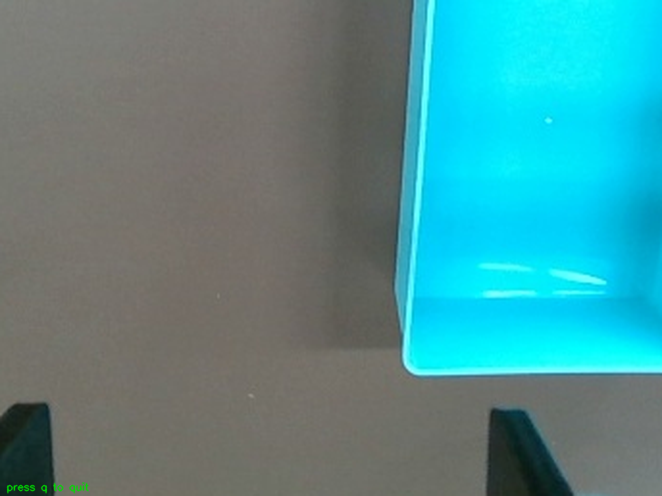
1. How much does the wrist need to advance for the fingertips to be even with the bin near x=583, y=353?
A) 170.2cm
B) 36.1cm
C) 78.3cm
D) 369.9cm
B
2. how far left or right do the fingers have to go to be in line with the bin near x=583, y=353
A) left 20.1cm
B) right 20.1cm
B
